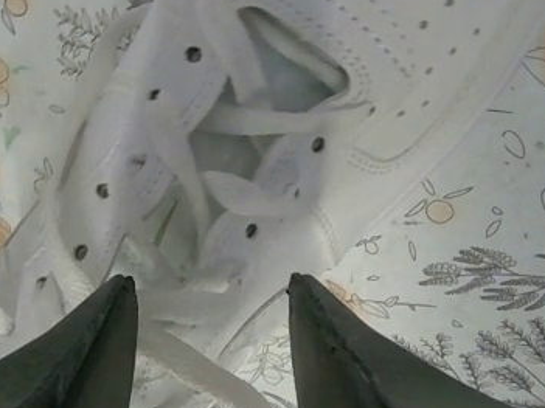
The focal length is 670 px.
What's the camera's distance to the surface at (193, 303) in cm? Reply in plain English.
Answer:
From the viewpoint of this photo, the surface at (193, 303) is 16.1 cm away.
Range to the surface at (269, 185) in cm? Reply in plain English.
Answer:
Relative to the camera, the surface at (269, 185) sits at a depth of 16.0 cm.
Let me know the depth of the surface at (134, 168). Measure in cm. Reply in plain English.
Answer:
In camera coordinates, the surface at (134, 168) has a depth of 15.1 cm.
